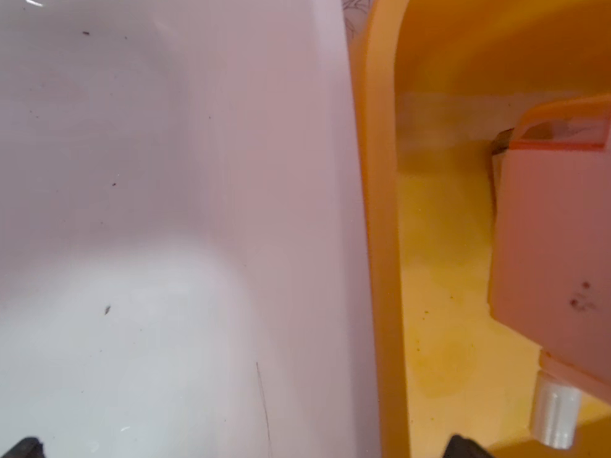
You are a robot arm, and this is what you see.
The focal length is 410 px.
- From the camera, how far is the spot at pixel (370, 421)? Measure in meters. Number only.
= 0.100
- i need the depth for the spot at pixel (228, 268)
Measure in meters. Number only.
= 0.154
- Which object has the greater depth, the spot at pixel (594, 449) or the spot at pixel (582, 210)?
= spot at pixel (594, 449)
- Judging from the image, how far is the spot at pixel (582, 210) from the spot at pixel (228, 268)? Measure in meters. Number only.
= 0.111
